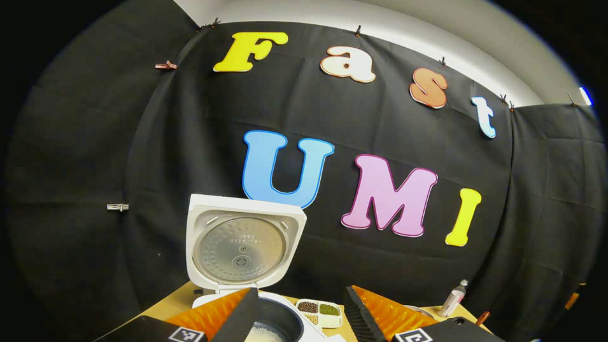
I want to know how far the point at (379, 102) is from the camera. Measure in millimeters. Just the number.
766
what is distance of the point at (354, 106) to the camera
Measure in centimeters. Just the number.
76.2
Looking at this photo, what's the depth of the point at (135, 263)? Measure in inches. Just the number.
23.3
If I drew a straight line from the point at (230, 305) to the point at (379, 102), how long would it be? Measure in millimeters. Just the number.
872
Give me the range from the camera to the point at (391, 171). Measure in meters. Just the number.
0.723
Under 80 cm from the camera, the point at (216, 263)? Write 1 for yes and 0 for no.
1
